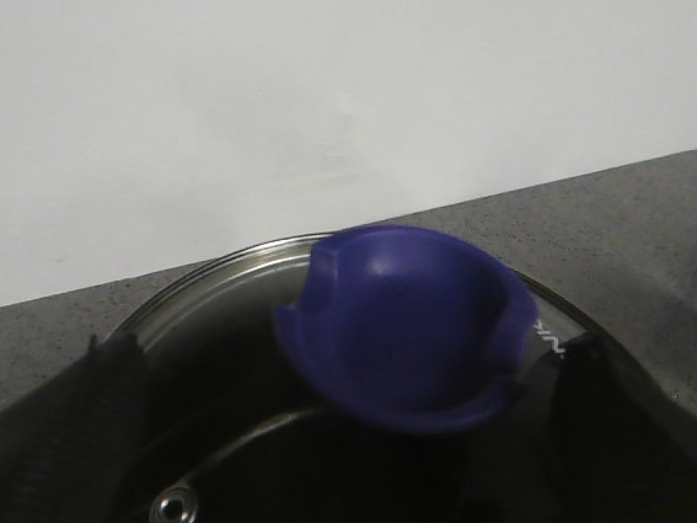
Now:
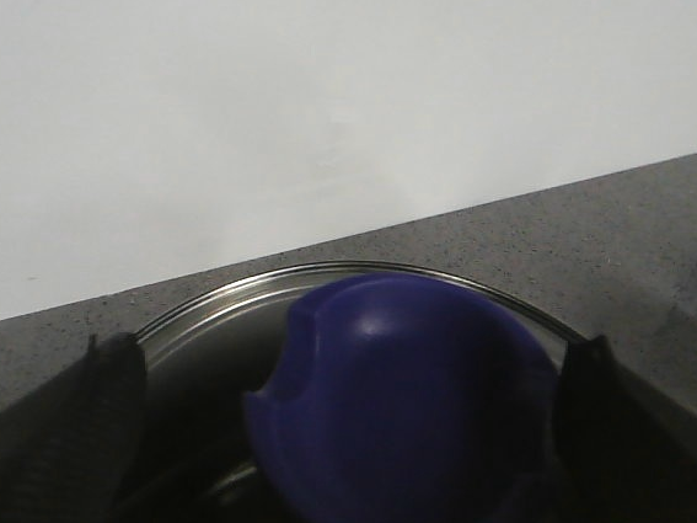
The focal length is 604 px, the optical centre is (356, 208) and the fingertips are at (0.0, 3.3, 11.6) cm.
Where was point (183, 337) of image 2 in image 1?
[202, 297]
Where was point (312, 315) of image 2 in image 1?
[332, 253]
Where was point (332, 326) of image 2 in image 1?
[348, 264]
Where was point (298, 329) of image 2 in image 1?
[318, 263]
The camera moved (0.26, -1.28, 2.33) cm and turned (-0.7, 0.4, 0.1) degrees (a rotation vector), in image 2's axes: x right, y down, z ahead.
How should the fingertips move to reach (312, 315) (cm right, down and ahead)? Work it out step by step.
In image 1: (332, 253)
Lens distortion: small
Corrected for the turn = (332, 253) rotated by (0.7, -0.4, -0.1) degrees = (328, 246)
Parallax in y = 246 - 315 = -69 px
Pixels from centre = 246 - 208 = 38 px
Depth = (focal length · move down - pixels from centre · move ahead) / parallax = (604 · (-1.28) - 38 · 2.33) / (-69) = (-773.12 - 88.54) / (-69) = -861.66 / (-69) = 12.5 cm
Right of the camera = (x - centre x) · depth / focal length = (312 - 356) · 12.5 / 604 = -0.9 cm
Down from the camera = (y - centre y) · depth / focal length = (315 - 208) · 12.5 / 604 = 2.2 cm
Offset = (right, down, depth) - fingertips = (-0.9, 2.2, 12.5) - (0.0, 3.3, 11.6) = (-0.9, -1.1, 0.9) cm
Would the fingertips close on that exact spot? maybe
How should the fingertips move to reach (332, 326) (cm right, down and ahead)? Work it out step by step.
In image 1: (348, 264)
Lens distortion: small
Corrected for the turn = (348, 264) rotated by (0.7, -0.4, -0.1) degrees = (344, 257)
Parallax in y = 257 - 326 = -69 px
Pixels from centre = 257 - 208 = 49 px
Depth = (focal length · move down - pixels from centre · move ahead) / parallax = (604 · (-1.28) - 49 · 2.33) / (-69) = (-773.12 - 114.17) / (-69) = -887.29 / (-69) = 12.9 cm
Right of the camera = (x - centre x) · depth / focal length = (332 - 356) · 12.9 / 604 = -0.5 cm
Down from the camera = (y - centre y) · depth / focal length = (326 - 208) · 12.9 / 604 = 2.5 cm
Offset = (right, down, depth) - fingertips = (-0.5, 2.5, 12.9) - (0.0, 3.3, 11.6) = (-0.5, -0.8, 1.3) cm
Would the fingertips close on that exact spot? maybe
